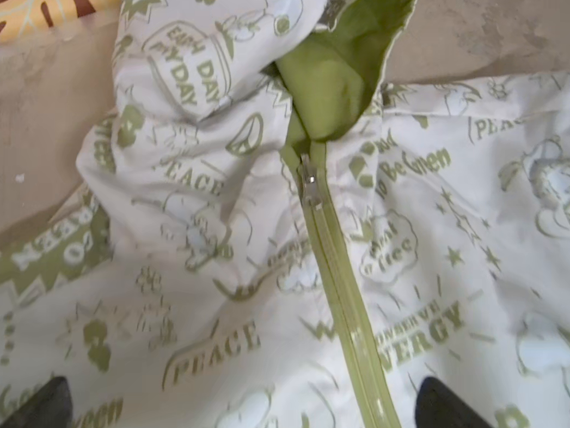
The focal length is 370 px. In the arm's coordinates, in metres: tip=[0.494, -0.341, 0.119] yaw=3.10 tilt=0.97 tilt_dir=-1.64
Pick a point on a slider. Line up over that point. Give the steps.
Slider: pixel (308, 177)
Where the gripper would land: (235, 403)
Offset right in the image ≈ 0.041 m
Offset up in the image ≈ 0.108 m
Image right, in the arm's axes = (cos(yaw), sin(yaw)) = (cos(3.10), sin(3.10)) = (-0.999, 0.042)
Image up, in the arm's axes = (-sin(yaw), cos(yaw)) = (-0.042, -0.999)
Move = offset right × image right + offset up × image up = 0.041 × (-0.999, 0.042) + 0.108 × (-0.042, -0.999) = (-0.045, -0.106) m
New position = tip + move = (0.494, -0.341) + (-0.045, -0.106) = (0.449, -0.447) m
Length of the move = √((-0.045)² + (-0.106)²) = 0.115 m
Lined up to begin with (within 0.02 m)? 0.115 ≥ 0.02, so no
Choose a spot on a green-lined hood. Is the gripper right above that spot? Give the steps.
Green-lined hood: pixel (221, 12)
Where the gripper would land: (235, 403)
Offset right in the image ≈ -0.011 m
Offset up in the image ≈ 0.173 m
Image right, in the arm's axes = (cos(yaw), sin(yaw)) = (cos(3.10), sin(3.10)) = (-0.999, 0.042)
Image up, in the arm's axes = (-sin(yaw), cos(yaw)) = (-0.042, -0.999)
Move = offset right × image right + offset up × image up = -0.011 × (-0.999, 0.042) + 0.173 × (-0.042, -0.999) = (0.004, -0.173) m
New position = tip + move = (0.494, -0.341) + (0.004, -0.173) = (0.498, -0.514) m
Length of the move = √(0.004² + (-0.173)²) = 0.173 m
Lined up (within 0.02 m)? 0.173 ≥ 0.02, so no
